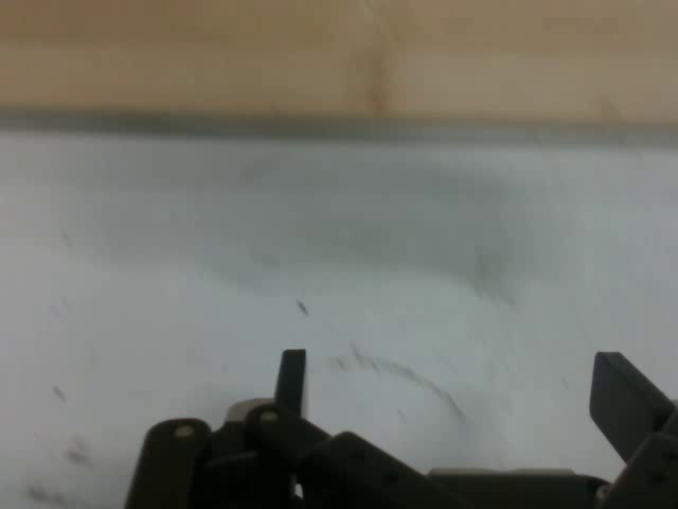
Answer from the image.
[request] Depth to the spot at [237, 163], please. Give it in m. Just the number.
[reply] 0.29
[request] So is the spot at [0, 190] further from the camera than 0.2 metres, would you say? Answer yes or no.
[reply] yes
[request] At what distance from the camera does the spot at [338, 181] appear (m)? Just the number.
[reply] 0.29
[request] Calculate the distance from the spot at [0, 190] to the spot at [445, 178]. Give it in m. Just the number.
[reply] 0.20
